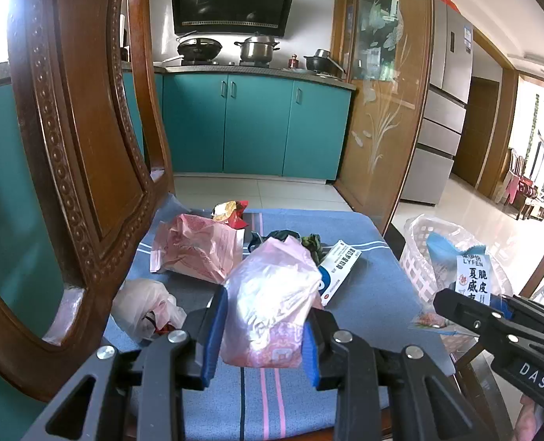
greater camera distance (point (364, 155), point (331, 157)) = point (331, 157)
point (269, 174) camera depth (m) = 1.71
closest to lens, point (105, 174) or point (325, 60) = point (105, 174)
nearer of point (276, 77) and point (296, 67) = point (276, 77)
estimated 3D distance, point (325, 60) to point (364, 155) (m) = 0.88
